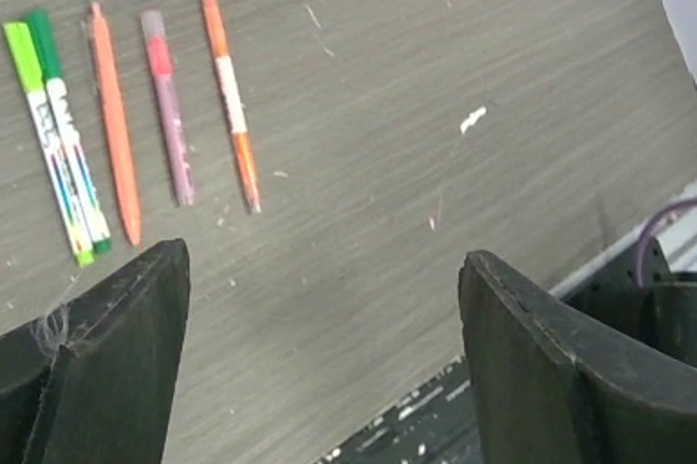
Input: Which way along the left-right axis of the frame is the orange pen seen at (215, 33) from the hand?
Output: left
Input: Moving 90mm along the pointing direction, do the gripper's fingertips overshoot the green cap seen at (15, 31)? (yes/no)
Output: No
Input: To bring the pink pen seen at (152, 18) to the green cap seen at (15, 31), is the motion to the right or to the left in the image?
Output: left
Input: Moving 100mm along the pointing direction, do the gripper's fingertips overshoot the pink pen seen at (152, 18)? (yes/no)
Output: No
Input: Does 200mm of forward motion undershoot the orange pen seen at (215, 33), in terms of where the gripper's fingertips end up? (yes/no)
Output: Yes
